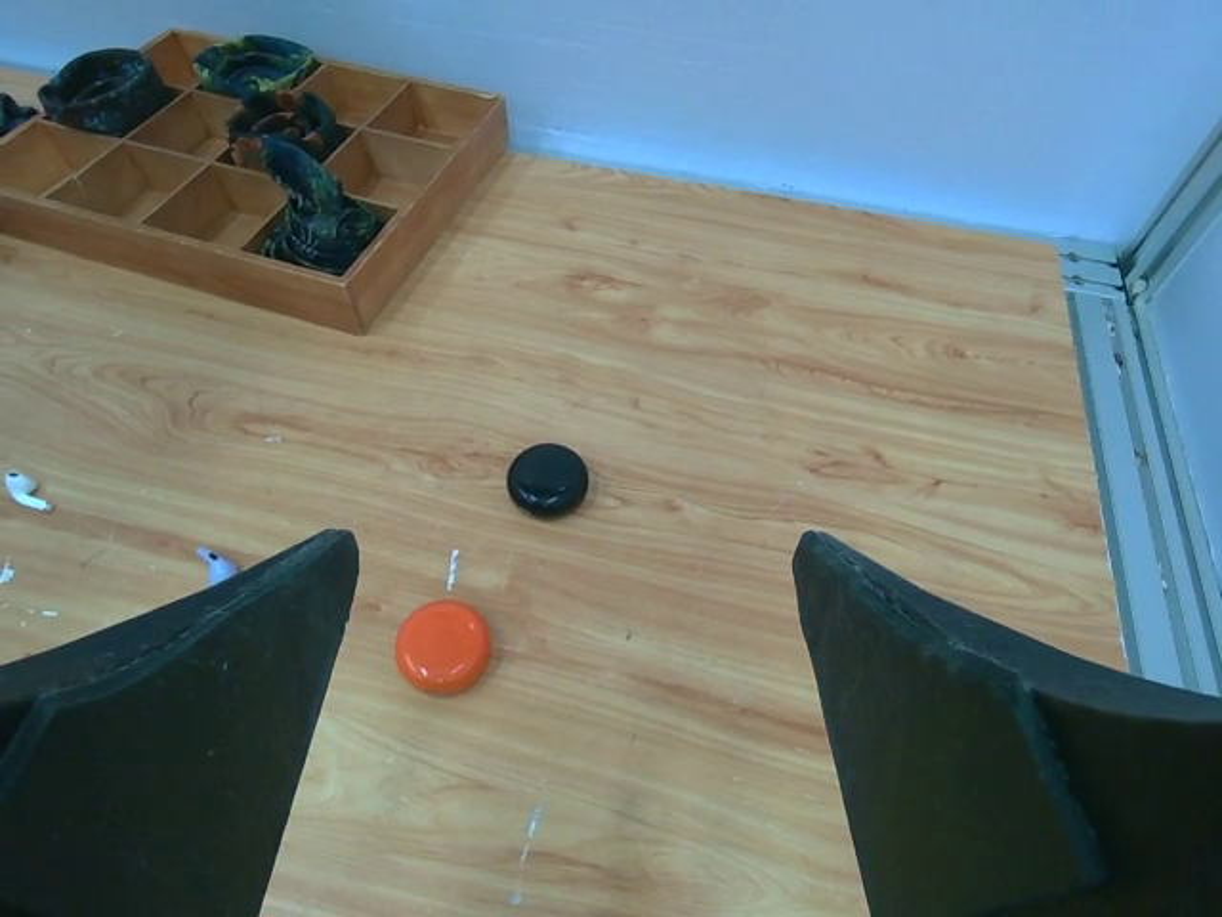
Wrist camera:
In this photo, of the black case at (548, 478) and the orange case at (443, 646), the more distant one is the black case.
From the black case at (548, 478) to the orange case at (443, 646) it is 4.6 inches.
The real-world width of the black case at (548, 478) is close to 1.9 inches.
